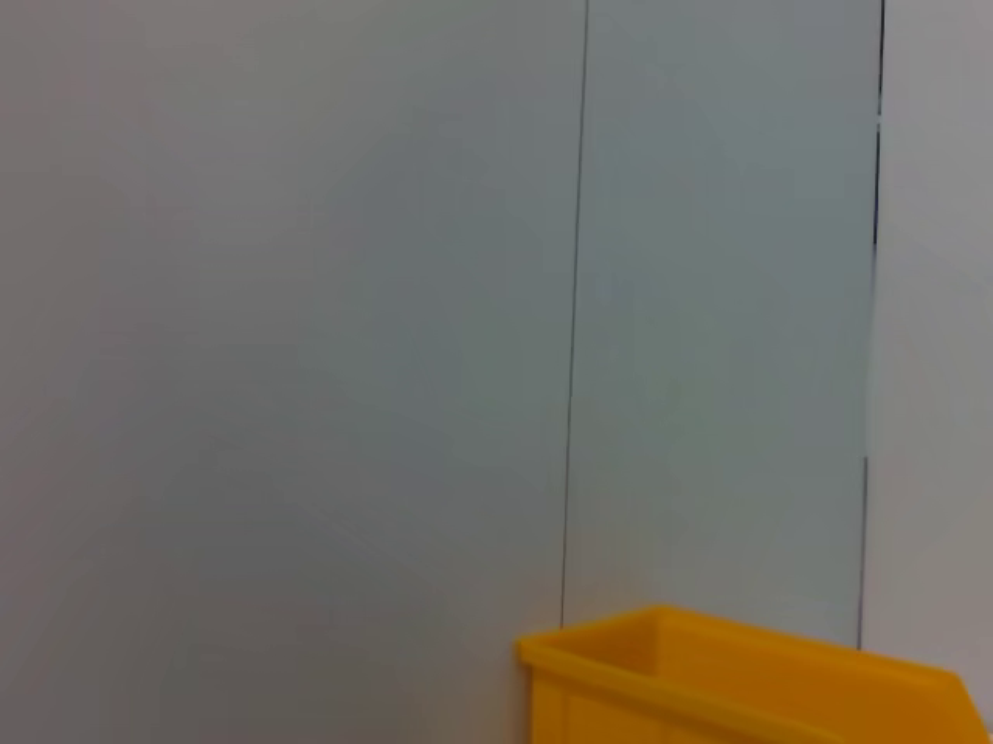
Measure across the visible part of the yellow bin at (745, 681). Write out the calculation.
Actual size ≈ 21.8 cm
Edge pixels: (526, 675), (954, 675)
Apparent size = 954 − 526 = 428 px
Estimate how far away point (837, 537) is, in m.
0.804
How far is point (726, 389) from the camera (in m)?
0.670
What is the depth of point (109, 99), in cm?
36.0
